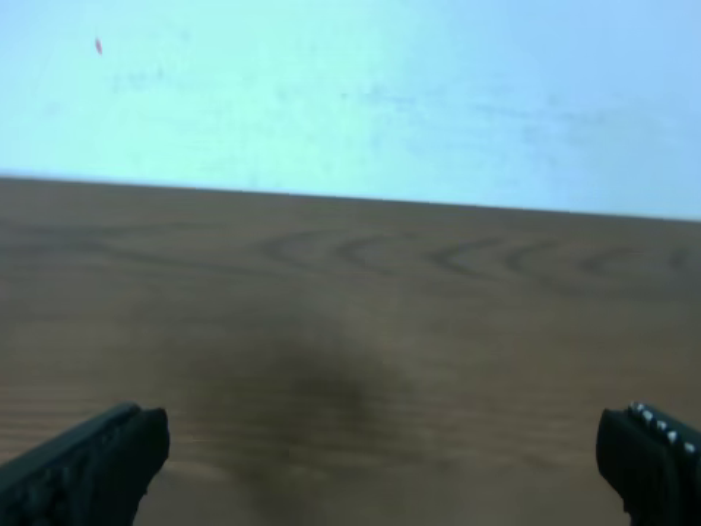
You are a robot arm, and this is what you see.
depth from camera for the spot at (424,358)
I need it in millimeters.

463 mm

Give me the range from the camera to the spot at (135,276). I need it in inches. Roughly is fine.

20 in

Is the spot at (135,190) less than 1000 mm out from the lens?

Yes

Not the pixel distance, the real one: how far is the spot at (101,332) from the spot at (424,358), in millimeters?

303 mm

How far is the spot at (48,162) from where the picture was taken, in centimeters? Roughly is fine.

58 cm

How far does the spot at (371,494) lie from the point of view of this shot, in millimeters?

374 mm

